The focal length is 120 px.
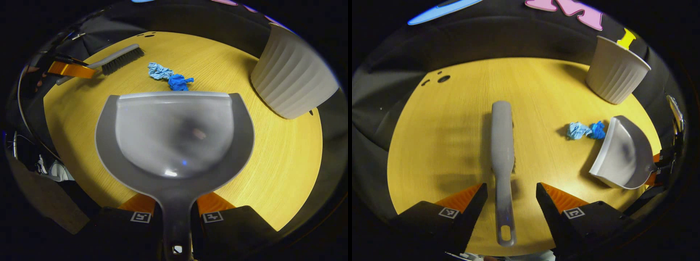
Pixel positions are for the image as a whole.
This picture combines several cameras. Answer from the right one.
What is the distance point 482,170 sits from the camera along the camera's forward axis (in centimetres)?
18.0

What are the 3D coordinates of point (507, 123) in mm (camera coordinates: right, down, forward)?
(-28, -12, 173)

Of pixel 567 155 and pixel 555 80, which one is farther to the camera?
pixel 555 80

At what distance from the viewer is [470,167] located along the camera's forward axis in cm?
17.9

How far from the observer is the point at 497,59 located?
0.400m

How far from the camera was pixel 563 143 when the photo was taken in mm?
234

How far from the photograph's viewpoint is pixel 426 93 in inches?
9.98

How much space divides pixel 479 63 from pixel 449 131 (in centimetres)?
34.6

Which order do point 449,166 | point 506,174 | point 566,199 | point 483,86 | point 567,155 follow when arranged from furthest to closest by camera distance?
point 483,86
point 567,155
point 449,166
point 506,174
point 566,199

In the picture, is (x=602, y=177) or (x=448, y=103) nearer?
(x=602, y=177)

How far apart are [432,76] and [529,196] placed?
54.6cm

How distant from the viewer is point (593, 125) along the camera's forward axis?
25.5cm

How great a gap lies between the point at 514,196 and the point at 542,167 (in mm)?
78

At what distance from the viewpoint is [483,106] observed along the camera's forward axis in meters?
0.256

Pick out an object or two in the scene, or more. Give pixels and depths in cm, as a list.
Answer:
- broom [502, 145]: 15.2 cm
- desktop [454, 119]: 22.5 cm

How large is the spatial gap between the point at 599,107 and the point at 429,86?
578 mm

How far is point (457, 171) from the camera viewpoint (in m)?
0.170

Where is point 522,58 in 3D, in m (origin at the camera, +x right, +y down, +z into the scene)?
(-0.006, -0.362, 0.426)
